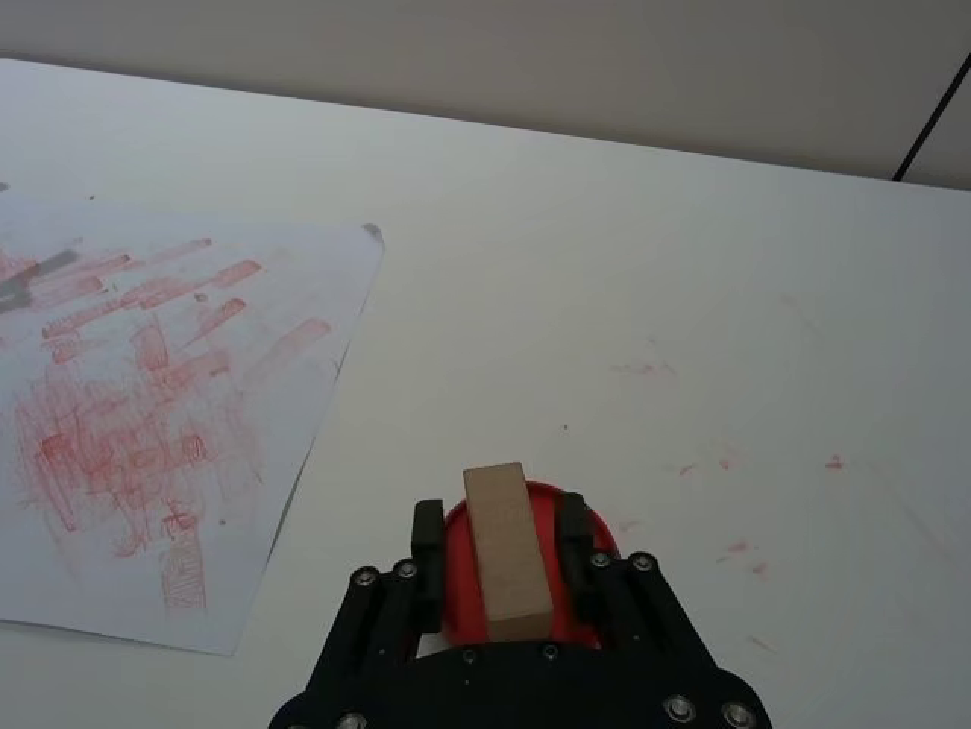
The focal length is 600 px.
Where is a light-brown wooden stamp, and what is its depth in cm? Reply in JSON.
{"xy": [504, 552], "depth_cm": 16.1}
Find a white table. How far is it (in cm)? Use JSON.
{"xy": [729, 274], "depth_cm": 30.8}
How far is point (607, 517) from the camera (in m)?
0.223
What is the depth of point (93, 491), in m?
0.223
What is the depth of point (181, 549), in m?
0.211
